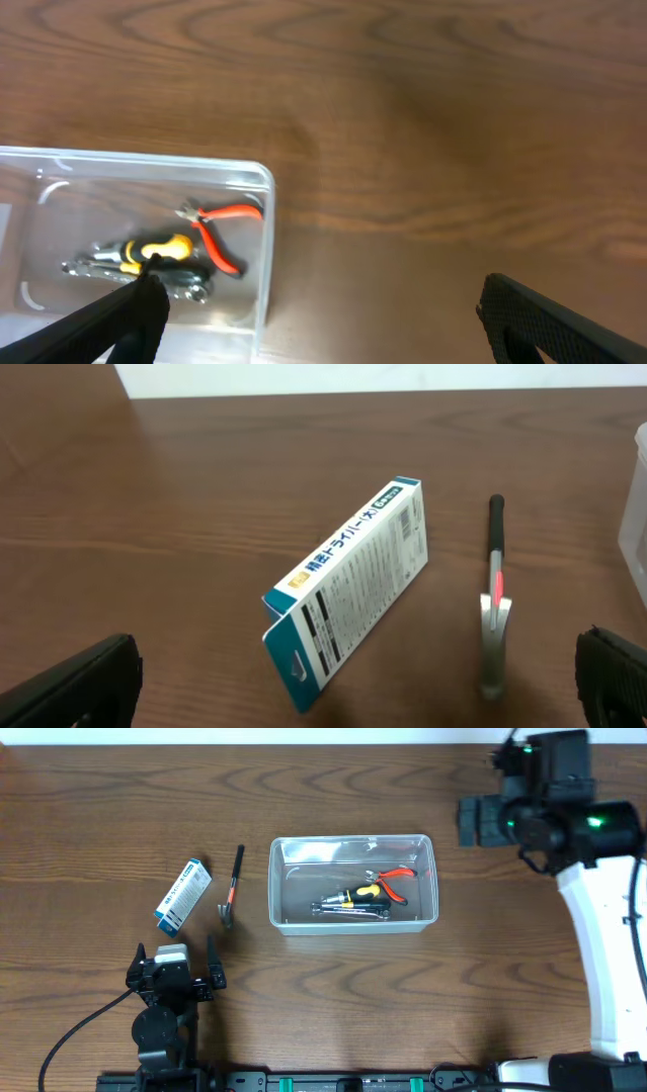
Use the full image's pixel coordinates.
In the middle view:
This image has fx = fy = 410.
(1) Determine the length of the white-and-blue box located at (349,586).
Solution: 0.146 m
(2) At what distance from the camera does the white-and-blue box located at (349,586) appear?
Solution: 0.244 m
